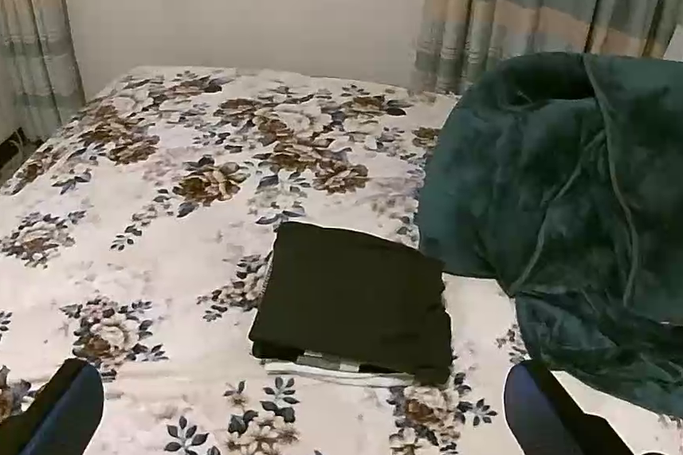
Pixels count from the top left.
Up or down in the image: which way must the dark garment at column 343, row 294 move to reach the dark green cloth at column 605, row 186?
up
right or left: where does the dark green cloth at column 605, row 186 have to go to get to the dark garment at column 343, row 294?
left
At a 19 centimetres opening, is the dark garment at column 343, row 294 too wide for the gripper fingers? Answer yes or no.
yes
